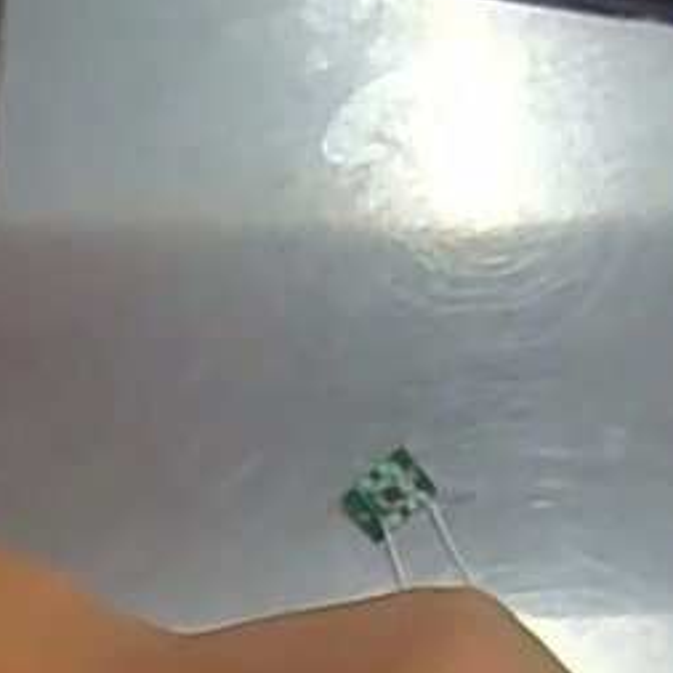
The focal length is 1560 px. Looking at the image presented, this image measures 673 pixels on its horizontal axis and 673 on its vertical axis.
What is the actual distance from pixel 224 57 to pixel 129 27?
0.03 meters

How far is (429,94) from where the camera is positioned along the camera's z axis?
0.35 metres

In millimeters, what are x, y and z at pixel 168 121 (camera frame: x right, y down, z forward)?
(-37, -48, 348)

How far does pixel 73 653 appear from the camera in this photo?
0.27 meters

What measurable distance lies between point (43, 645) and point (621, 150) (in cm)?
16.1

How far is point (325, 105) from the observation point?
0.35m

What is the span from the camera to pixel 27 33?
1.193 ft

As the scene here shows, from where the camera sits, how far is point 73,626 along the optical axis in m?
0.27

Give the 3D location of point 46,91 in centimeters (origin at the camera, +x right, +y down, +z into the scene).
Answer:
(-6.6, -5.6, 35.5)

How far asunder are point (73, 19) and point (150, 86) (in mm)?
28

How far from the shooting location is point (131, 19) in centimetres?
36.3

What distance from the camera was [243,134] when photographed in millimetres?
343

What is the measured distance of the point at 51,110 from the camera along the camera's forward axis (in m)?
0.35

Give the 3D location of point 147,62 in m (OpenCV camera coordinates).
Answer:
(-0.043, -0.063, 0.357)

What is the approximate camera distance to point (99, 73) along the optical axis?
357mm
